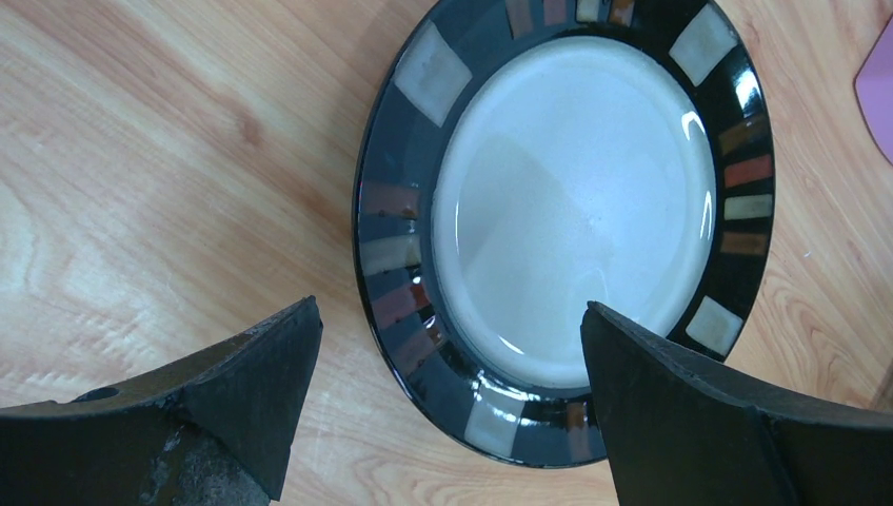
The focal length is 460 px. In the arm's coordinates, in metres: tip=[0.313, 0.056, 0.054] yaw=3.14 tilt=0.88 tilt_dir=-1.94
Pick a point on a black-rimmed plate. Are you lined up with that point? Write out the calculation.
Black-rimmed plate: pixel (574, 211)
Where the gripper would land if it went straight down: (423, 297)
Error right in the image ≈ 0.076 m
Error up in the image ≈ 0.034 m
Image right, in the arm's axes = (cos(yaw), sin(yaw)) = (cos(3.14), sin(3.14)) = (-1.000, 0.002)
Image up, in the arm's axes = (-sin(yaw), cos(yaw)) = (-0.002, -1.000)
Move = error right × image right + error up × image up = 0.076 × (-1.000, 0.002) + 0.034 × (-0.002, -1.000) = (-0.076, -0.034) m
New position = tip + move = (0.313, 0.056) + (-0.076, -0.034) = (0.237, 0.022) m
Length of the move = √((-0.076)² + (-0.034)²) = 0.083 m
Lined up (within 0.02 m)? 0.083 ≥ 0.02, so no
